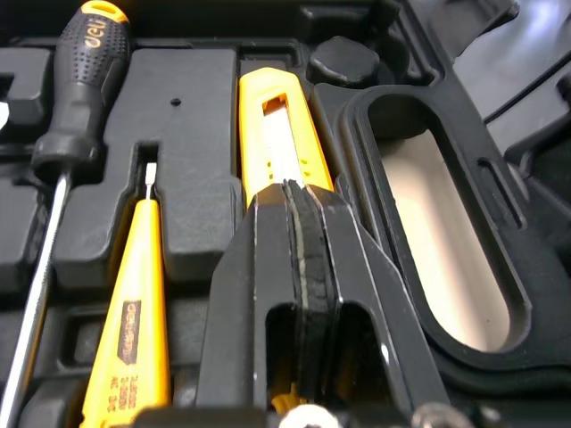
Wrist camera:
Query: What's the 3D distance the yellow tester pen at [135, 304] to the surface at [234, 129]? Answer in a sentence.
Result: I get 0.067 meters.
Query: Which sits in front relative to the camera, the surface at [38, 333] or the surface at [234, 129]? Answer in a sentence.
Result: The surface at [38, 333] is nearer.
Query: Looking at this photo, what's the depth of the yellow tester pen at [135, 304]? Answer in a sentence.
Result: It's 0.085 meters away.
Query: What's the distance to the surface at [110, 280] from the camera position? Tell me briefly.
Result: Roughly 0.095 meters from the viewpoint.
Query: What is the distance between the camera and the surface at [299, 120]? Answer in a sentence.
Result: The camera is 0.123 meters from the surface at [299, 120].
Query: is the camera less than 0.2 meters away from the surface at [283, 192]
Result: Yes.
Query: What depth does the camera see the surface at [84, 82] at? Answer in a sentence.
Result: I'd estimate 0.124 meters.
